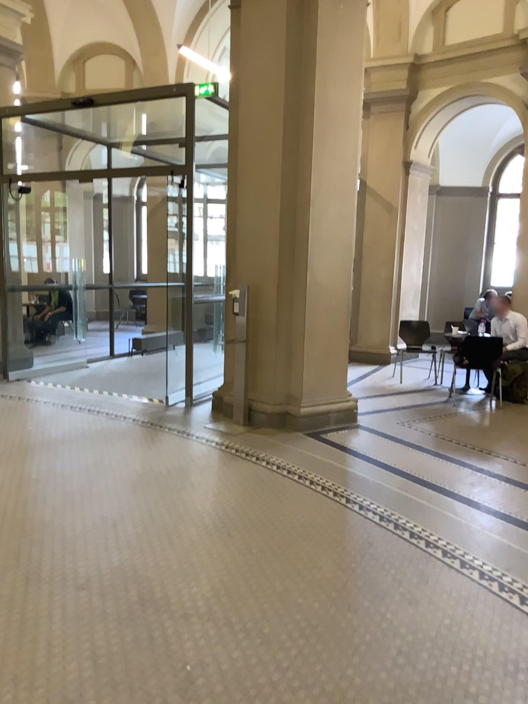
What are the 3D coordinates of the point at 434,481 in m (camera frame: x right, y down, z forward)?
(1.24, 0.96, 4.28)

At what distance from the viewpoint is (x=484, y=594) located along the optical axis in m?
2.79

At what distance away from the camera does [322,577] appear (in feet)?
9.47

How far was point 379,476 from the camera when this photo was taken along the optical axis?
4.38 metres

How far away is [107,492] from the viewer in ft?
12.7

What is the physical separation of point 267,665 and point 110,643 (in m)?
0.64

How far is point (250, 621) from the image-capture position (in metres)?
2.51

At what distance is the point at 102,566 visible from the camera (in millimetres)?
2932

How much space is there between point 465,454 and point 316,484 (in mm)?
1510

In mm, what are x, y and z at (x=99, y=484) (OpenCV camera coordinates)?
(-1138, 918, 4004)

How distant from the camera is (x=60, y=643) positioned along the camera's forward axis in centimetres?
234

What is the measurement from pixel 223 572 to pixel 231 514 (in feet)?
2.27

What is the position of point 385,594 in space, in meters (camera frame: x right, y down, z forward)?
(0.56, 1.15, 2.75)

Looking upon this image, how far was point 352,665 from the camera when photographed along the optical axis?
2.26 meters

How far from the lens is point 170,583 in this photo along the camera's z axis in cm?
280
